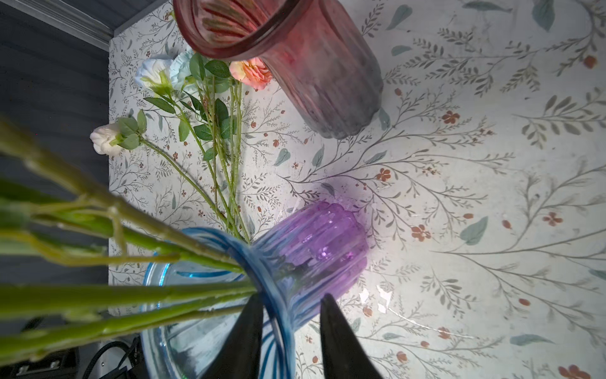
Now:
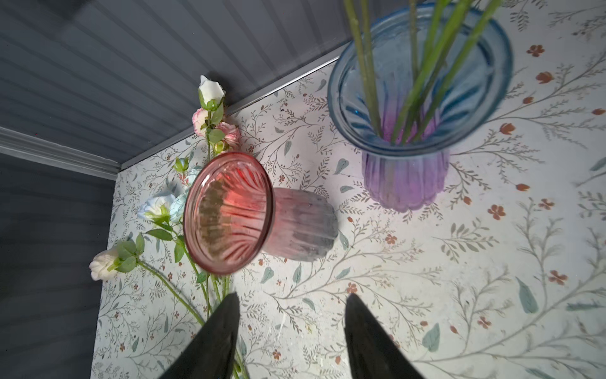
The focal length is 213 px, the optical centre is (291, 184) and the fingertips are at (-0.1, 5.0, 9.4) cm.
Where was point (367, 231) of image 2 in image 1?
[418, 108]
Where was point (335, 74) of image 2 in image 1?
out of view
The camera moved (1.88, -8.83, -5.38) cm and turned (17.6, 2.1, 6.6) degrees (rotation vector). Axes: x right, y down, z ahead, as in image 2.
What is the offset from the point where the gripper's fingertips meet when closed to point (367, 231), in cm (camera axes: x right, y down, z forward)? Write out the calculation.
In image 1: (418, 108)
Lens distortion: small, but non-square pixels can throw off triangulation
Depth by eye ~ 32.8 cm
Right of the camera ~ 11.7 cm
Down from the camera ~ 6.8 cm
From the fingertips = (right, down, depth) - fingertips = (11.7, 6.8, 32.8) - (-0.1, 5.0, 9.4) = (11.8, 1.8, 23.4) cm
Between the fingers? no
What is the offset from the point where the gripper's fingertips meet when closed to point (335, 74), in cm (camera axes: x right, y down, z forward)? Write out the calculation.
In image 1: out of view, so can't triangulate
Depth by eye ~ 15.8 cm
Right of the camera ~ 3.3 cm
Down from the camera ~ -7.7 cm
From the fingertips = (right, down, depth) - fingertips = (3.3, -7.7, 15.8) - (-0.1, 5.0, 9.4) = (3.4, -12.7, 6.4) cm
Between the fingers? no
